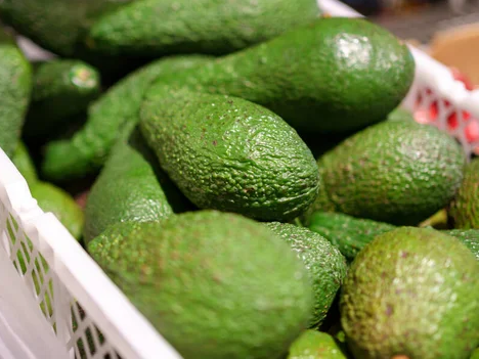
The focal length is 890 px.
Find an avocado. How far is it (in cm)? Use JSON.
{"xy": [312, 75], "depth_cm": 49.6}
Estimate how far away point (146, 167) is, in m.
0.505
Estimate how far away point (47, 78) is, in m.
0.573
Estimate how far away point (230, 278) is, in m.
0.376
